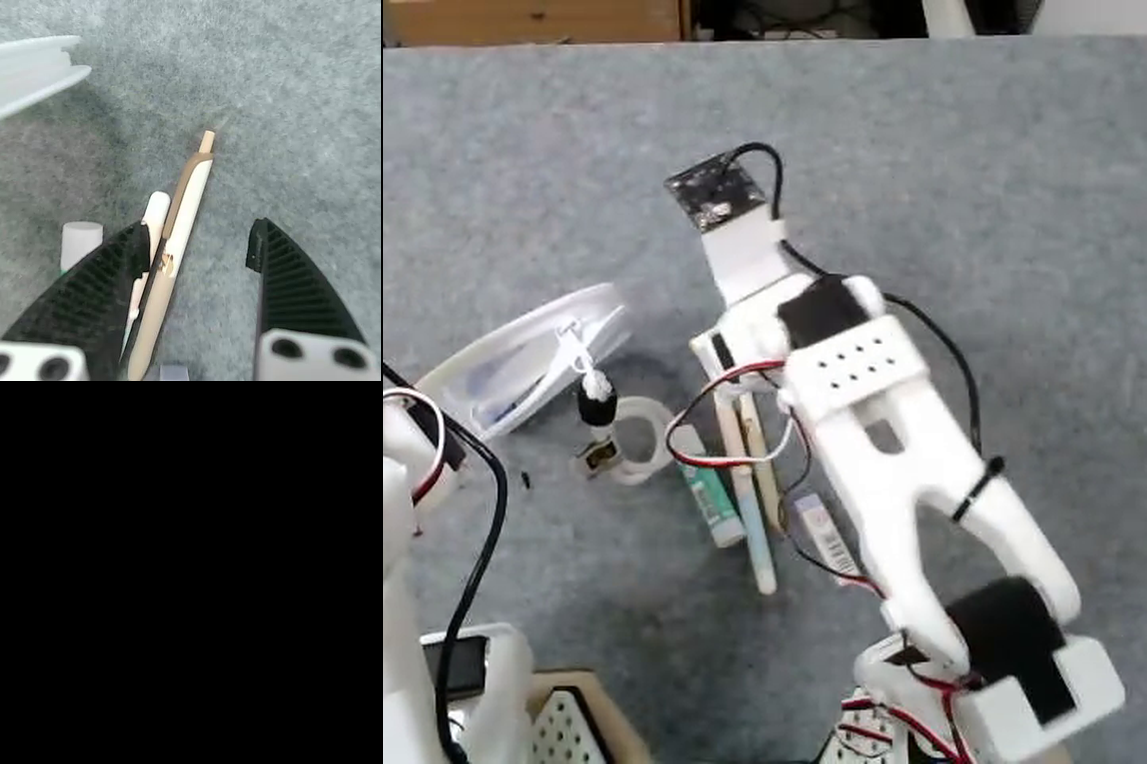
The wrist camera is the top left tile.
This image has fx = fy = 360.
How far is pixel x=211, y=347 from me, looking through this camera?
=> 19.6 centimeters
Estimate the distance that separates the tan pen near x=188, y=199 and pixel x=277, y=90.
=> 7.3 centimeters
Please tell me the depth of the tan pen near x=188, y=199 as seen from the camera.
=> 18.3 centimeters
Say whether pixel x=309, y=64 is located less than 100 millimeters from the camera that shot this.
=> No
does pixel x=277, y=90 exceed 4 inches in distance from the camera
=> Yes
